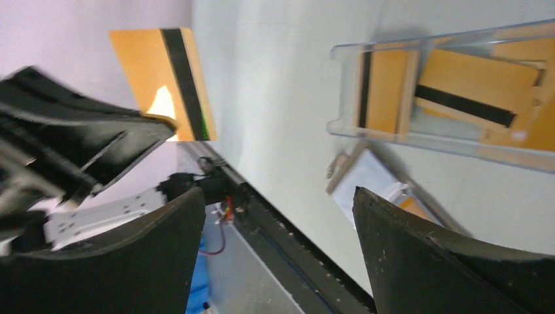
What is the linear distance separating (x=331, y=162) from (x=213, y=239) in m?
0.504

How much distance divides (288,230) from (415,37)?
1.174ft

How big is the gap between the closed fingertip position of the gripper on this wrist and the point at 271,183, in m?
0.377

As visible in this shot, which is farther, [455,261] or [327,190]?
[327,190]

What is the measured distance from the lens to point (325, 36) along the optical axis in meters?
0.379

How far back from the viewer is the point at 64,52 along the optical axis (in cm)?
61.2

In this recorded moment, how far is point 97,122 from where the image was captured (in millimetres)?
200

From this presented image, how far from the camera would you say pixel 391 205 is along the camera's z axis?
0.111 m

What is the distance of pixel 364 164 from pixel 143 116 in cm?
25.0

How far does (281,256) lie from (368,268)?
429 millimetres

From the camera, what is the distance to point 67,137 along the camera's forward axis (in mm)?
209

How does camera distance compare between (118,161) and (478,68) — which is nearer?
(118,161)

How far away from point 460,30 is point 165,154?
2.728 feet

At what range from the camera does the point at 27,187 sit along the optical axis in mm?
225

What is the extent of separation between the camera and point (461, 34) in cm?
25.6

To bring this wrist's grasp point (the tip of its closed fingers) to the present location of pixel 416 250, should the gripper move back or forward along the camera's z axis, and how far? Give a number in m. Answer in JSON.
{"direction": "back", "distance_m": 0.070}

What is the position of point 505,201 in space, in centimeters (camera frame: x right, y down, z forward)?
(20.1, 3.9, 24.8)

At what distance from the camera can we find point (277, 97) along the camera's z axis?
47.5 centimetres

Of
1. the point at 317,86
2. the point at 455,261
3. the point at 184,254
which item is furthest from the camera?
the point at 317,86

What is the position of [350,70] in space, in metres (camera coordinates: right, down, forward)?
(0.090, -0.111, 0.356)

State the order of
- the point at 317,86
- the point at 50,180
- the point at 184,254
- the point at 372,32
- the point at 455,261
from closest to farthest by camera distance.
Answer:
the point at 455,261 → the point at 184,254 → the point at 50,180 → the point at 372,32 → the point at 317,86

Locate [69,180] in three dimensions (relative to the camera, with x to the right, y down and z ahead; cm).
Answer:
(-16.4, 1.7, 21.8)

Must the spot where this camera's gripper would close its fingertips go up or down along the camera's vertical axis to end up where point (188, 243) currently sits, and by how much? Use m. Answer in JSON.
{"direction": "down", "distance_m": 0.019}

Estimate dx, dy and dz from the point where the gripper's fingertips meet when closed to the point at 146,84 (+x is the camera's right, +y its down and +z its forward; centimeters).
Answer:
(-9.1, -6.8, 4.3)

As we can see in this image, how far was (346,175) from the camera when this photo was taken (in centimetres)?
37.2

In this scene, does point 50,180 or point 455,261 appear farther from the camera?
point 50,180

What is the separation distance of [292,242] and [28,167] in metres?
0.389
